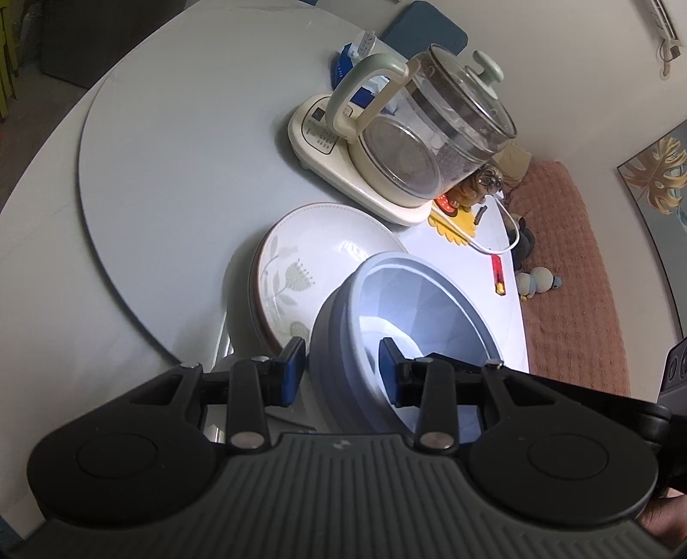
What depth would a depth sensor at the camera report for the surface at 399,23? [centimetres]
118.9 cm
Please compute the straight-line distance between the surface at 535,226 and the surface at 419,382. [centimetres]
187.8 cm
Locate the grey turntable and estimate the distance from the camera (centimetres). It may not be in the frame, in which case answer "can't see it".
172,151, 30.7 cm
